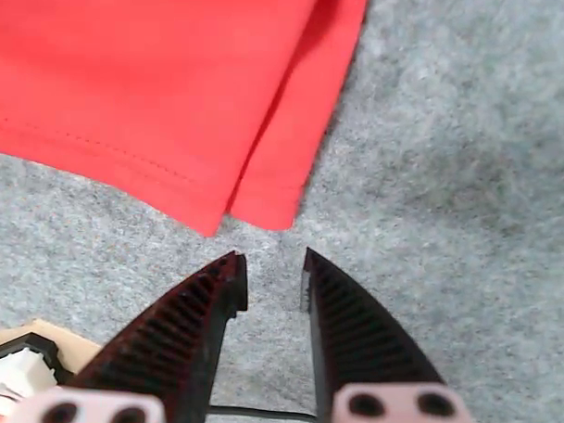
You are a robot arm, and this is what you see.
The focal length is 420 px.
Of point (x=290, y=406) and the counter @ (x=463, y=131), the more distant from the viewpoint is point (x=290, y=406).
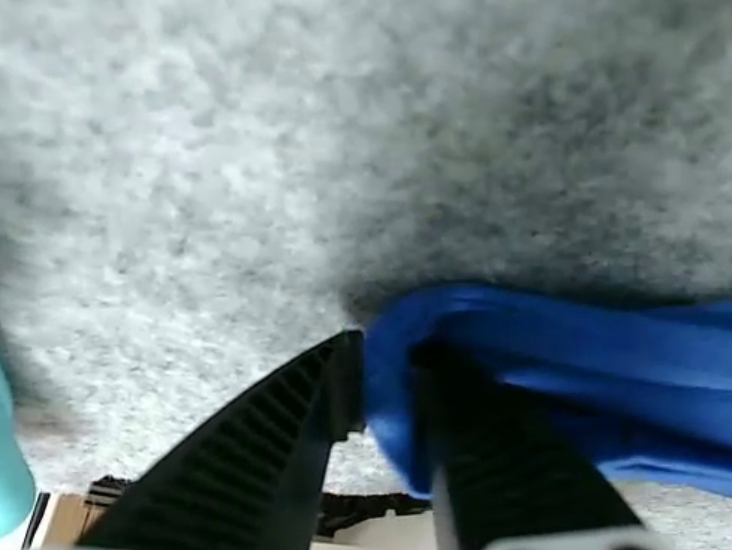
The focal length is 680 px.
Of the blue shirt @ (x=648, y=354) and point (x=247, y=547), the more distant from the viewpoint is the blue shirt @ (x=648, y=354).
